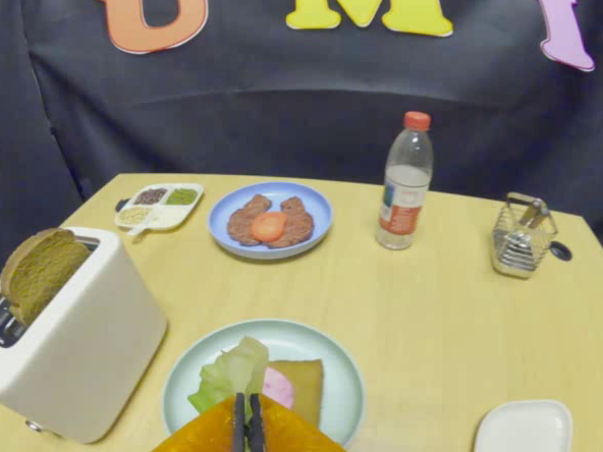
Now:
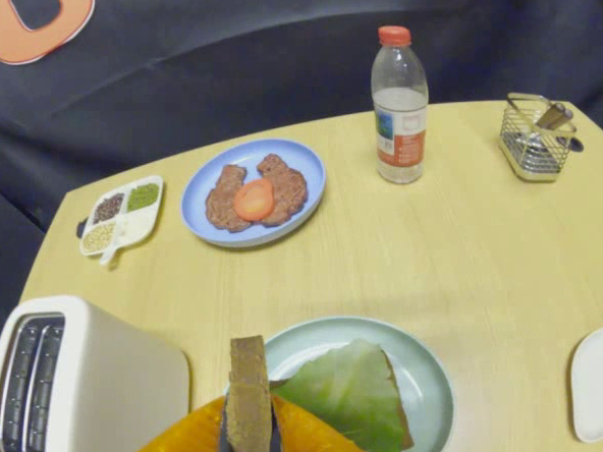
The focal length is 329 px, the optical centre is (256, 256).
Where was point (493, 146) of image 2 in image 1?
[484, 238]
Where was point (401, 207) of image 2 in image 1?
[382, 264]
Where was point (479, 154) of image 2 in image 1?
[467, 241]
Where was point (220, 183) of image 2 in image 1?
[247, 206]
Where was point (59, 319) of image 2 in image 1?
[92, 244]
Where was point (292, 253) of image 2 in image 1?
[282, 274]
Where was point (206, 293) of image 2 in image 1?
[201, 284]
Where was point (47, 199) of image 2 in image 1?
[98, 173]
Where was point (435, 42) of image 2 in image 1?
[475, 137]
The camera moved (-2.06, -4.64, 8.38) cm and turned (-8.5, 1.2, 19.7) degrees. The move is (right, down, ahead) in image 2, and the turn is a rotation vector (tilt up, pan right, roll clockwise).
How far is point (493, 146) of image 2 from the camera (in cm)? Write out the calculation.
Same point in image 1: (484, 238)
Lens distortion: too large to triangulate
Depth ≈ 38.6 cm
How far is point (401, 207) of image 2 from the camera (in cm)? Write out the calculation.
Same point in image 1: (382, 264)
Lens distortion: too large to triangulate
Depth ≈ 37.9 cm
